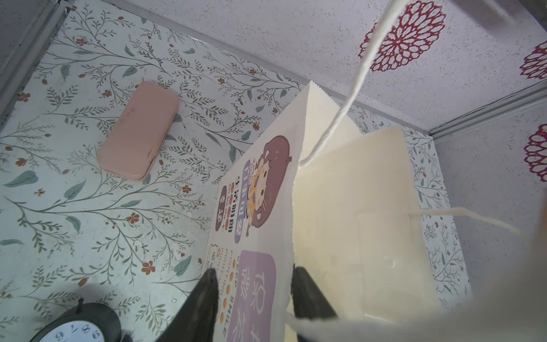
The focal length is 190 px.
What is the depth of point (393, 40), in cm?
47.0
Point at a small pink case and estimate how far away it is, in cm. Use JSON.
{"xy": [128, 152], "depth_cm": 30.3}
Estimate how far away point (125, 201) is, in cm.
30.9
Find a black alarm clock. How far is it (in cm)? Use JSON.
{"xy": [90, 323], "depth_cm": 23.1}
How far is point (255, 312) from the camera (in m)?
0.13
